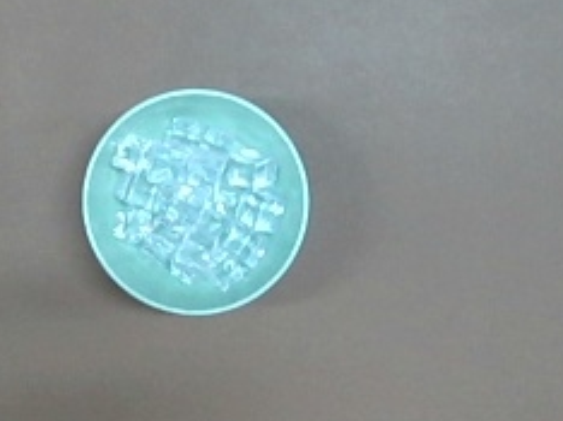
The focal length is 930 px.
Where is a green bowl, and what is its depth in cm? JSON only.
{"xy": [193, 181], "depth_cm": 58.3}
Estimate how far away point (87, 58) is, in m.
0.594
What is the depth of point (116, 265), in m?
0.567
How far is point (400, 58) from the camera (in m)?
0.595
